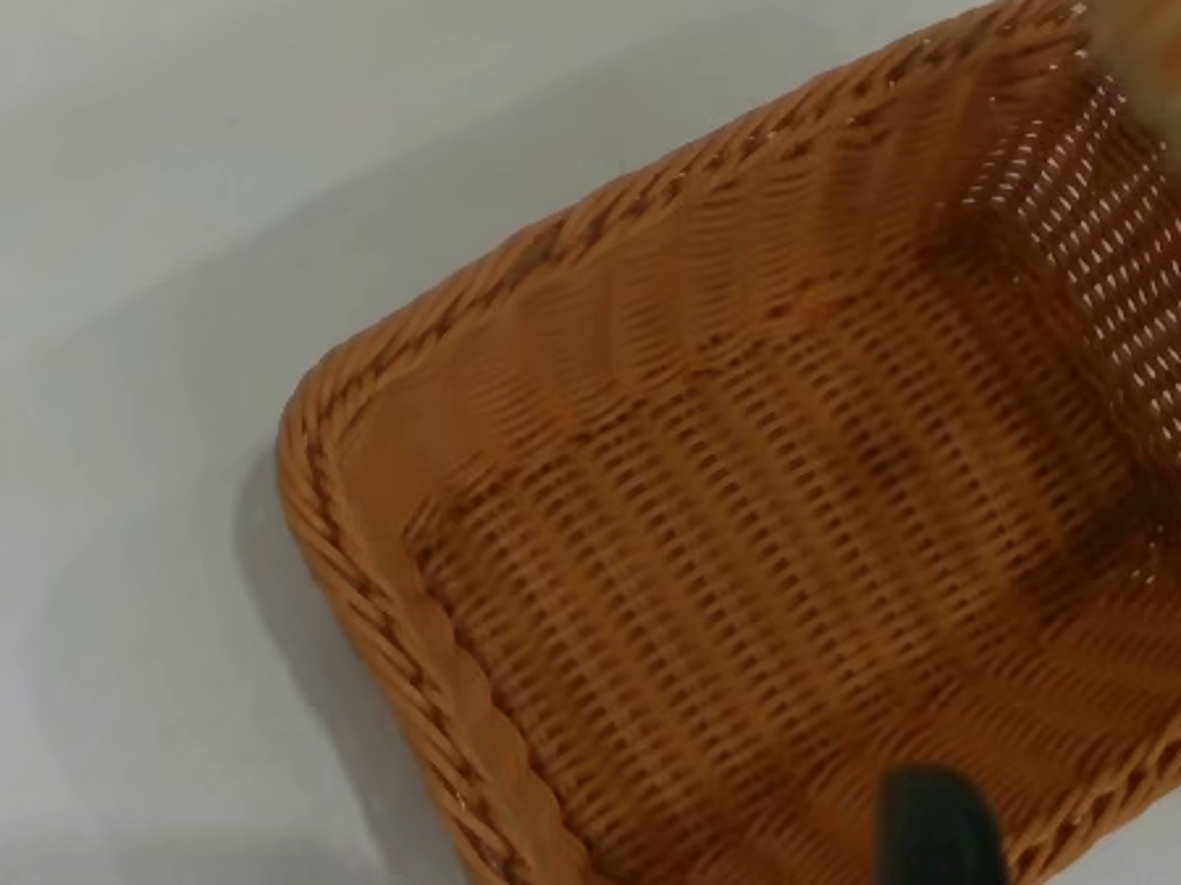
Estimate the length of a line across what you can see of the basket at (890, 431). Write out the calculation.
Real size ≈ 20.6 cm
Opposite edges: (629, 177), (1079, 852)
Apparent size = √((1079 − 629)² + (852 − 177)²) = 811 px
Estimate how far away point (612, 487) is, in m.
0.476
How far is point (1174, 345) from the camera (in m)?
0.500
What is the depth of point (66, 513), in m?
0.445
